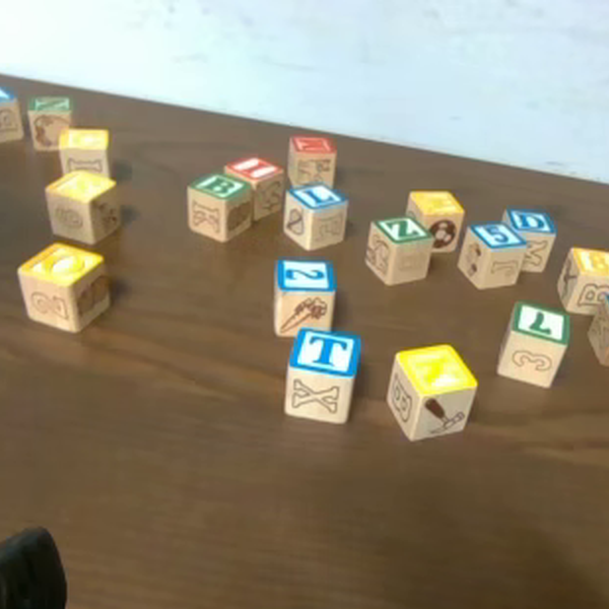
Measure the width of the yellow cube @ (434, 383) from the image. (in cm) Roughly is fine.

4 cm

Where along the depth axis is the yellow cube @ (434, 383), counting from the camera in cm? Roughly is fine.

28 cm

